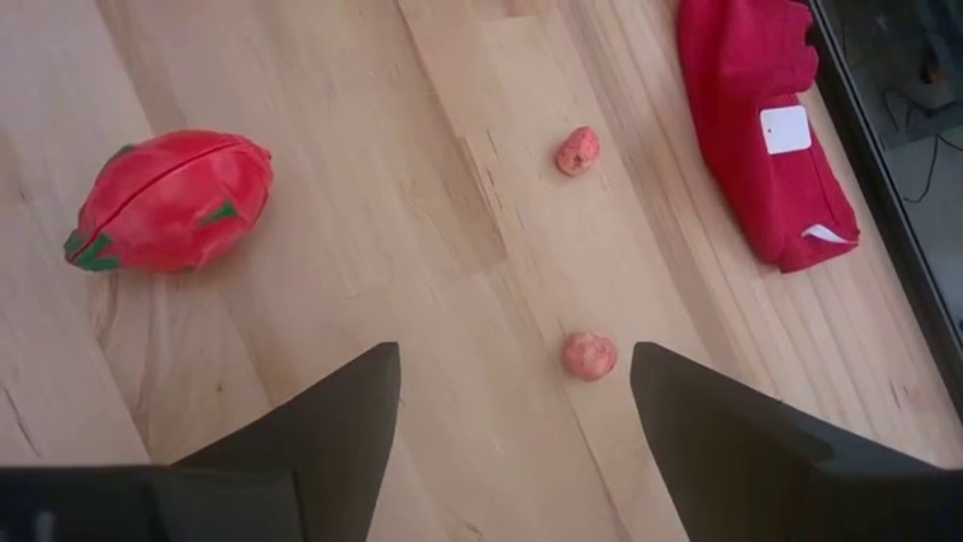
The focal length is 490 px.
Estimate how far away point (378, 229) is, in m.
0.243
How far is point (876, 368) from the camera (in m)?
0.416
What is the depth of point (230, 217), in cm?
17.7
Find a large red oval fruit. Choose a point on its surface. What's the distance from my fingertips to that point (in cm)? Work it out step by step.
Where the fingertips would meet: at (524, 358), depth ~ 10.9 cm
Large red oval fruit: at (175, 202), depth ~ 16.5 cm
Ahead = object depth - fingertip depth = 16.5 - 10.9 = 5.6 cm
Right of the fingertips ~ -11.3 cm
Down from the fingertips ~ -4.3 cm
Distance = sqrt(ahead**2 + right**2 + down**2) = sqrt(5.6**2 + (-11.3)**2 + (-4.3)**2) = 13.3 cm
